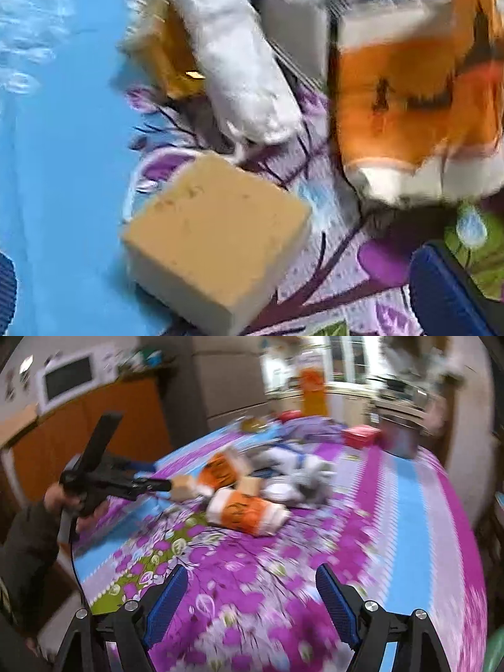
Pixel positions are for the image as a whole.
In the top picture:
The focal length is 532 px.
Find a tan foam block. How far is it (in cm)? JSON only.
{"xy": [214, 253], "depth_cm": 13.5}
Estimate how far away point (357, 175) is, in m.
0.169
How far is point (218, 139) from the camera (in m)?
0.199
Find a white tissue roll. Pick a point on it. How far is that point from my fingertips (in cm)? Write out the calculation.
Where the fingertips would meet: pixel (212, 251), depth ≈ 13.1 cm
White tissue roll: pixel (227, 36), depth ≈ 18.4 cm
Forward = object depth - fingertip depth = 18.4 - 13.1 = 5.3 cm
Right of the fingertips ≈ 0.5 cm
Down from the fingertips ≈ -6.1 cm
Total distance = √(forward² + right² + down²) = √(5.3² + 0.5² + (-6.1)²) = 8.1 cm
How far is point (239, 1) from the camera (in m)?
0.189
